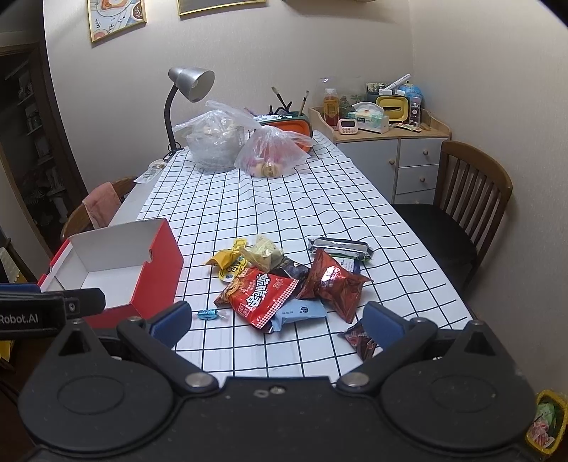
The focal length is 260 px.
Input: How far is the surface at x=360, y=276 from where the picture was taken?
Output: Approx. 38.7 cm
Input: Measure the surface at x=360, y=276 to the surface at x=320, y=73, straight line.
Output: Approx. 106.4 cm
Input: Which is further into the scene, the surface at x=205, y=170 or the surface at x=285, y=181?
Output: The surface at x=205, y=170
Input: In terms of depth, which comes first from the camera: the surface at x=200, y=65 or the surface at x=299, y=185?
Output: The surface at x=299, y=185
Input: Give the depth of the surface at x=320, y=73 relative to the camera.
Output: Approx. 104.1 cm
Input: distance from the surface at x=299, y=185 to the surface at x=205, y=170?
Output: Approx. 36.7 cm
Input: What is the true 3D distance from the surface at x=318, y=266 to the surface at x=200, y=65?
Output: Approx. 106.7 cm
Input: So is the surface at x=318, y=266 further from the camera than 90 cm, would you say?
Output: No
